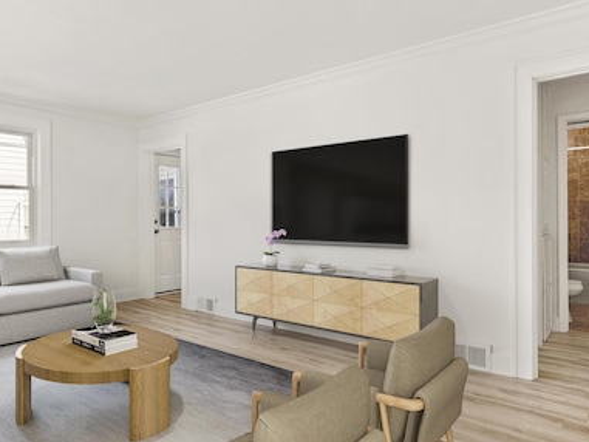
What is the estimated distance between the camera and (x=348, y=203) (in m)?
4.39

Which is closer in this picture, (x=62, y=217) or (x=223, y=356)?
(x=223, y=356)

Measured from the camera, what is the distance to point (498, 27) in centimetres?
356

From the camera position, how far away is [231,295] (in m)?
5.30

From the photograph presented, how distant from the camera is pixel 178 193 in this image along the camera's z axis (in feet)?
23.5

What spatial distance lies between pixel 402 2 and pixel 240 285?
2894 millimetres

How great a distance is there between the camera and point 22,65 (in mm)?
3979

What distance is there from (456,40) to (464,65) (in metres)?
0.20

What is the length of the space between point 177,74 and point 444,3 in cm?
247

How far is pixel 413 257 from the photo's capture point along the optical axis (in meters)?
4.06

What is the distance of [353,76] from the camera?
14.3 ft

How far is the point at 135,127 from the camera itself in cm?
633

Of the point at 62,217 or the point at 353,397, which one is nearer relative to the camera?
the point at 353,397

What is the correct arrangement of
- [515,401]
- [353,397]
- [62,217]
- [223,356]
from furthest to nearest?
[62,217] > [223,356] > [515,401] > [353,397]

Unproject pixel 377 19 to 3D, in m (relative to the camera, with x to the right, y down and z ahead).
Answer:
(0.58, -1.44, 3.37)

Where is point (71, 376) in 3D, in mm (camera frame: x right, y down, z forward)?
(-1185, 824, 2342)

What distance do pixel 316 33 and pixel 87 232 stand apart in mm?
3946

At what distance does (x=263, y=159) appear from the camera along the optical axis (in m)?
5.02

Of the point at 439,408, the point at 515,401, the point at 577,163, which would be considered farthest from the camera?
the point at 577,163

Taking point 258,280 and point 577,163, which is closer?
point 258,280

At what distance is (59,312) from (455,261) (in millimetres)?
3719

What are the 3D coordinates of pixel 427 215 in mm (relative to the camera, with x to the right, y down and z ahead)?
(1082, -46, 3981)

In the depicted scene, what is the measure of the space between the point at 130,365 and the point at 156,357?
172mm
